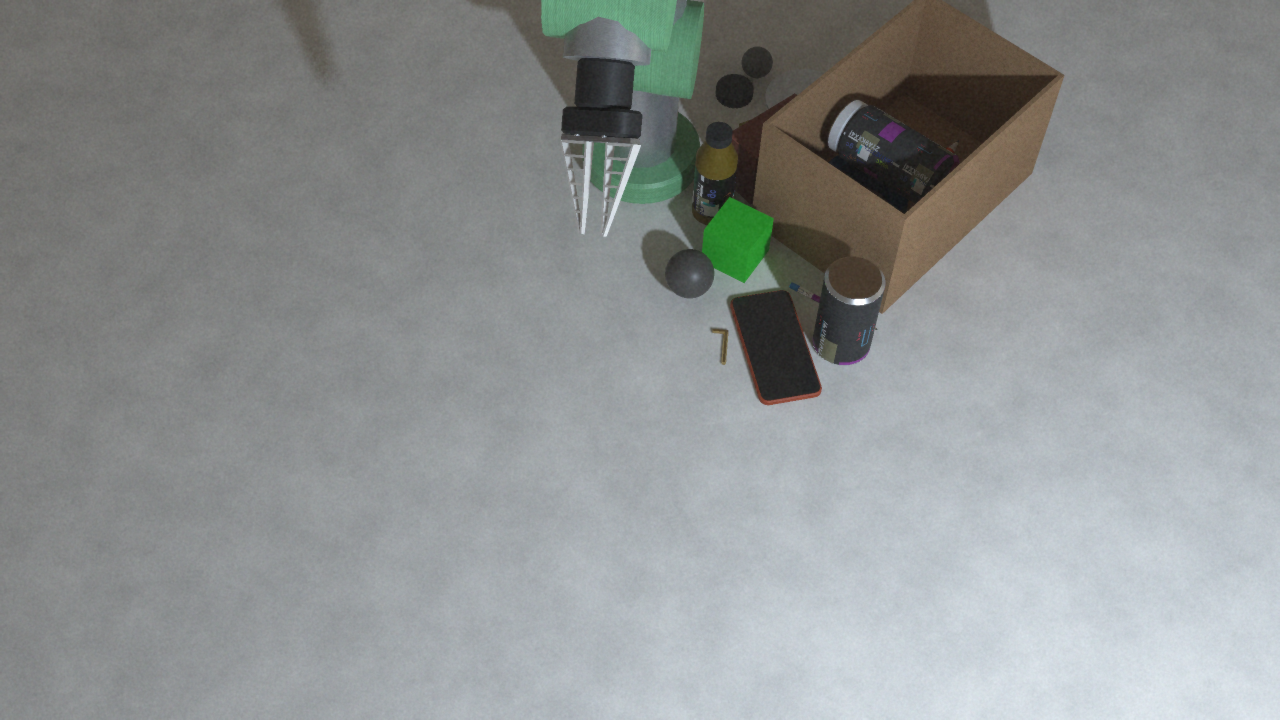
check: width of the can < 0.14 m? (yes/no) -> Yes
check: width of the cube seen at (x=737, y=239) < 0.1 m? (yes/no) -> Yes
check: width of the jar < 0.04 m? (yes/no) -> No
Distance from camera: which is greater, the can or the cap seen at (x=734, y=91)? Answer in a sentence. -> My answer is the cap.
